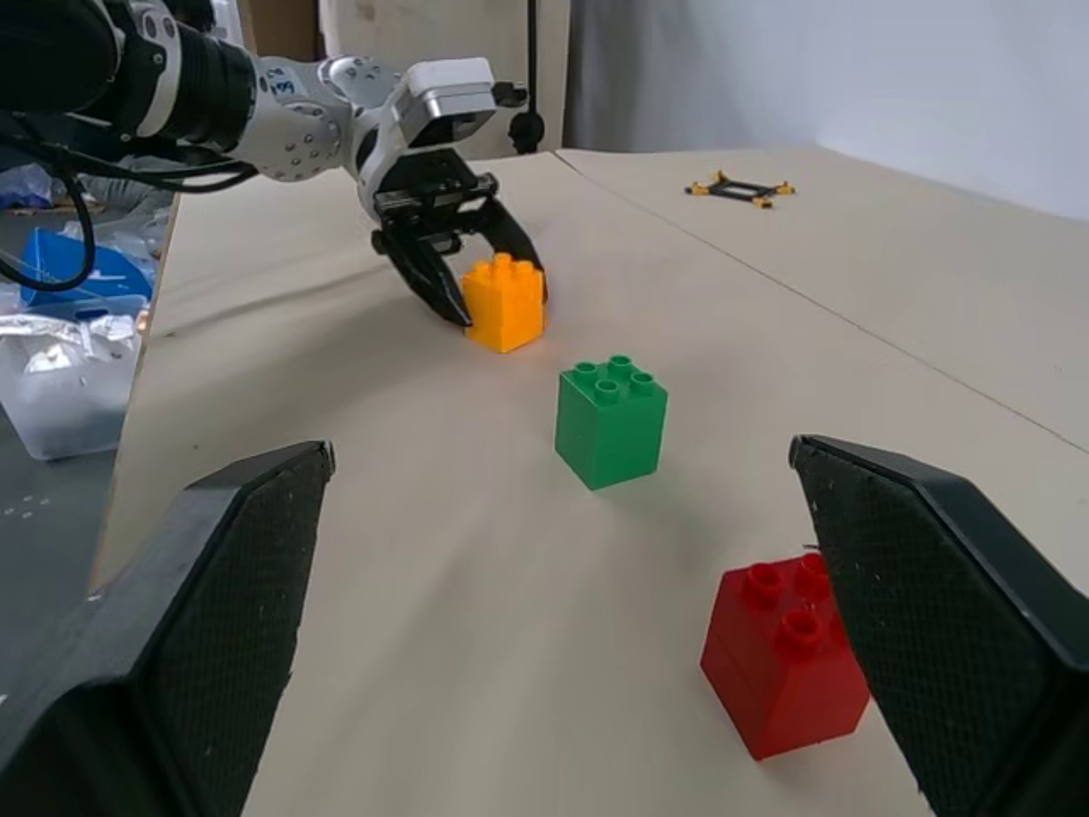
### Does a rightward nudge carry the small red plastic brick seen at [780, 668] away from the centre or toward the centre of the image?
Away from the centre

### Listing the small red plastic brick seen at [780, 668] and the orange-yellow cube seen at [504, 290] by position from left to right, someone accidentally reversed the order. Which ended up first, the small red plastic brick seen at [780, 668] or the orange-yellow cube seen at [504, 290]?
The small red plastic brick

### With fake shallow focus locked on the nearest part of the scene, which of the green cube seen at [610, 417] or the small red plastic brick seen at [780, 668] would look crisper?
The small red plastic brick

